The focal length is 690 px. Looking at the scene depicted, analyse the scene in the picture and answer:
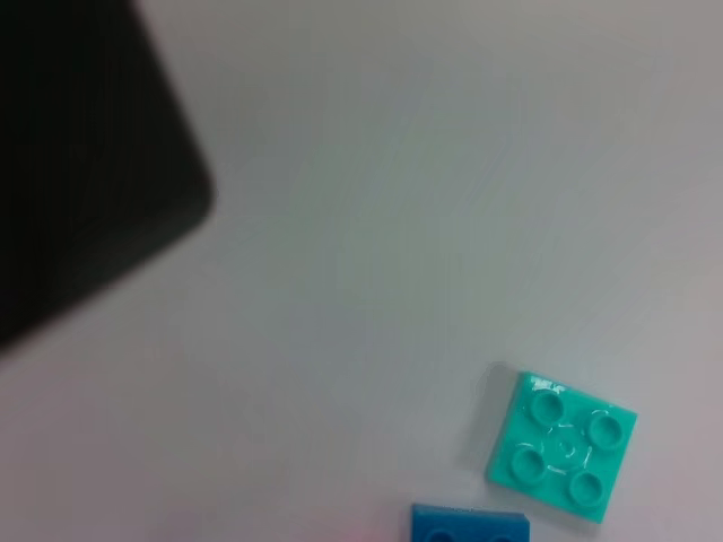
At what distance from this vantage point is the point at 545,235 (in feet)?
0.660

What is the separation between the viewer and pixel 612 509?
190mm

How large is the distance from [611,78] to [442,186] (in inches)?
2.36

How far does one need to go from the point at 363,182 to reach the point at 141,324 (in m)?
0.078

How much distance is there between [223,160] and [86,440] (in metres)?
0.091

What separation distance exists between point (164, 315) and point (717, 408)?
0.159 m

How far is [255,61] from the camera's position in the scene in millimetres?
213

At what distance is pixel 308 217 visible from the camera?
20.5 cm

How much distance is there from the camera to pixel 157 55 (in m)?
0.214

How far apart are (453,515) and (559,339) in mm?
57

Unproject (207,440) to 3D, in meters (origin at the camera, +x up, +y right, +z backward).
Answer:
(-0.047, -0.042, -0.198)

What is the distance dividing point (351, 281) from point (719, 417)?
10.9 cm

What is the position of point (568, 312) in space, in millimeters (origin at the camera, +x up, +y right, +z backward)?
(-11, 61, -198)

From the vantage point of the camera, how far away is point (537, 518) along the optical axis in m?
0.190

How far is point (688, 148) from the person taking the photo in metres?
0.203

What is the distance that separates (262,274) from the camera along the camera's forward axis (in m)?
0.204

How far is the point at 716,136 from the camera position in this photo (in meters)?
0.203

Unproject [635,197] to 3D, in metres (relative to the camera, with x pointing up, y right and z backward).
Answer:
(0.023, 0.082, -0.202)
